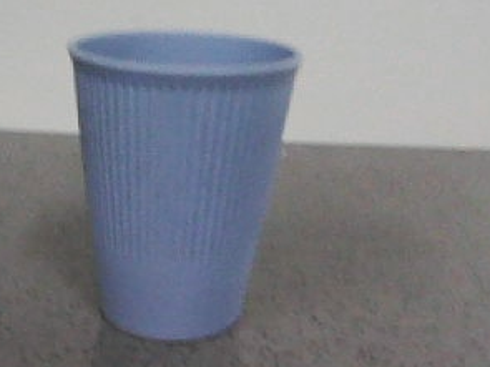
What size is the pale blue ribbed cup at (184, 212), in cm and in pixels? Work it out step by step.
Actual size ≈ 12.1 cm
Edge pixels: (184, 32), (184, 341)
Size in the image = 341 - 32 = 309 px
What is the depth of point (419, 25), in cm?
54.1
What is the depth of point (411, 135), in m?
0.57
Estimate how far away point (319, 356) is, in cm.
30.5
